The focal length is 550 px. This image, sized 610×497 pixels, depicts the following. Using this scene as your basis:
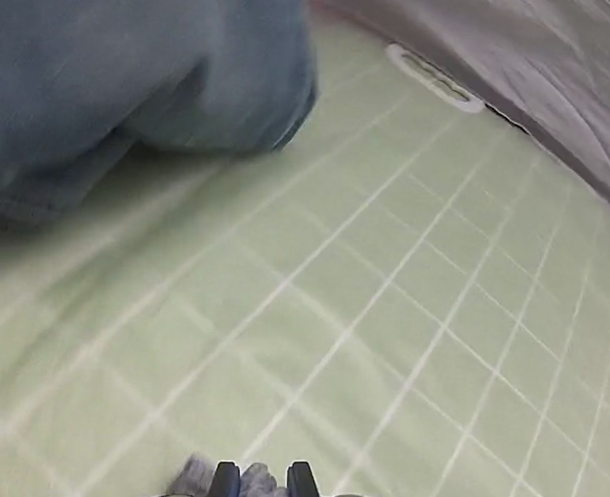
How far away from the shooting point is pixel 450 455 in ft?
0.757

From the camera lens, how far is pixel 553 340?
1.019ft

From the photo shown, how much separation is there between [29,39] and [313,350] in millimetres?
174

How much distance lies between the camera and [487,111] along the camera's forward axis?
465 millimetres

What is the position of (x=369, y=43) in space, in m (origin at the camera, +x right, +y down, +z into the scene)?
(0.059, -0.184, 0.464)

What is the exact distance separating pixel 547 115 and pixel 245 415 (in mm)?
391

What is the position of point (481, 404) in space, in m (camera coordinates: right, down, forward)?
(0.089, 0.075, 0.257)

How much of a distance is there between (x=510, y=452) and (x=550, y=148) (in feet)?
1.034

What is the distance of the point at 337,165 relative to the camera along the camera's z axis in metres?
0.331

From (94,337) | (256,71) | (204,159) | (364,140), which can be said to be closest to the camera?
(94,337)

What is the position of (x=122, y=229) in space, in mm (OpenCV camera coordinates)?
(-84, -10, 245)

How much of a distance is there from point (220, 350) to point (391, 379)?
8.0 centimetres

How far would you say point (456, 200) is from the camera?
1.172 ft

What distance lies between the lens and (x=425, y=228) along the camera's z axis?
1.064 ft

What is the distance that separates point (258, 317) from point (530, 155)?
0.321 m

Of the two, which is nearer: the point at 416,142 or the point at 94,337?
the point at 94,337

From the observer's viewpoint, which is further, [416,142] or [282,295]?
[416,142]

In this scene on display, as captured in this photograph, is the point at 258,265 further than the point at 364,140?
No

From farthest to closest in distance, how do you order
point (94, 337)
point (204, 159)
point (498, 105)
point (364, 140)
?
point (498, 105) > point (364, 140) > point (204, 159) > point (94, 337)

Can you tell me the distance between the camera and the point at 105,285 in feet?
0.733

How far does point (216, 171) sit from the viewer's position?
29.0 centimetres

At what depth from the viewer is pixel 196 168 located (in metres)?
0.286

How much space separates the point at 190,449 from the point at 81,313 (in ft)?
0.237
